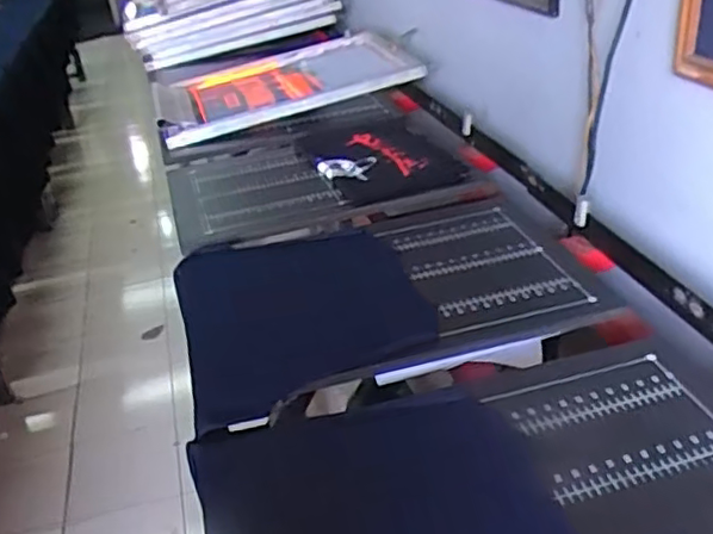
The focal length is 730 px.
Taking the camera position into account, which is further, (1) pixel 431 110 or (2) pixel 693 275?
(1) pixel 431 110

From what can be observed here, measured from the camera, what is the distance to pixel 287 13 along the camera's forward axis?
7.057ft

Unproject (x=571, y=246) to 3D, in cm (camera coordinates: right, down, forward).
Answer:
(35.0, -3.4, 118.1)

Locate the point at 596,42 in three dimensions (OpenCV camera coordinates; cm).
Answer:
(35.7, -33.4, 107.9)

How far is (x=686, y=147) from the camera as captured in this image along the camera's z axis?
1106 mm

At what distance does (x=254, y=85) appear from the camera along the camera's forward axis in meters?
1.836

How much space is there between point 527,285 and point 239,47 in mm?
1453

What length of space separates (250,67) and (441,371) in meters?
1.239

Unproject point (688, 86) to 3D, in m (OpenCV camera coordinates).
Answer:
(0.469, -0.255, 1.025)

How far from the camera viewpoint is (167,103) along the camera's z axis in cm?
188.1

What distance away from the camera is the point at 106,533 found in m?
1.714

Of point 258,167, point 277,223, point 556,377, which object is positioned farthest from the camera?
point 258,167

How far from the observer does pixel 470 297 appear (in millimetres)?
1029

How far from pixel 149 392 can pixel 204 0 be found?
119.1 cm

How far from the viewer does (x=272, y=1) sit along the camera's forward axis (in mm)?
2122

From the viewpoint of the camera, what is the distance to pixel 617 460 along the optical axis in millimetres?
747

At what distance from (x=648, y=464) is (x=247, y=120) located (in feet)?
3.920

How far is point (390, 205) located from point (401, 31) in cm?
84.1

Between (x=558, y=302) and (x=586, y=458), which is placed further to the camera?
(x=558, y=302)

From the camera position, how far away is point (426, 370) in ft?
3.105

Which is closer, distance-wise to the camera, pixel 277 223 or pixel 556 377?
pixel 556 377

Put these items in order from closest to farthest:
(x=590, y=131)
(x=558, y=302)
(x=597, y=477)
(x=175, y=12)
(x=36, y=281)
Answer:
(x=597, y=477) → (x=558, y=302) → (x=590, y=131) → (x=175, y=12) → (x=36, y=281)

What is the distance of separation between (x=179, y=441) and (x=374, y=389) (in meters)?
1.229
